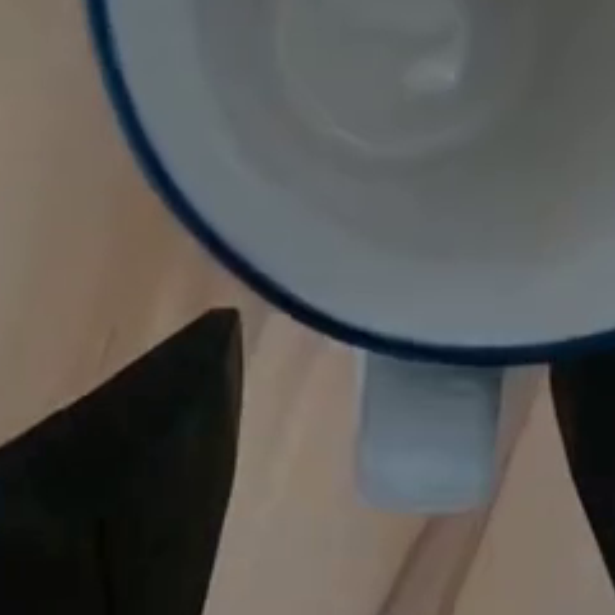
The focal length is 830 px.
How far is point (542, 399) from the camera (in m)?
0.200
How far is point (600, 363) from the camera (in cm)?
9.2
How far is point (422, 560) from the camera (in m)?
0.205
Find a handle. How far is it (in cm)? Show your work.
Position in the image: (429, 404)
Endpoints: (358, 430), (495, 441)
Span in pixels = sqrt((495 - 358)**2 + (441 - 430)**2) = 137 px
Physical span ~ 1.7 cm
Distance from the camera = focal length * physical span / span in pixels = 830 * 1.7 / 137 = 10.3 cm
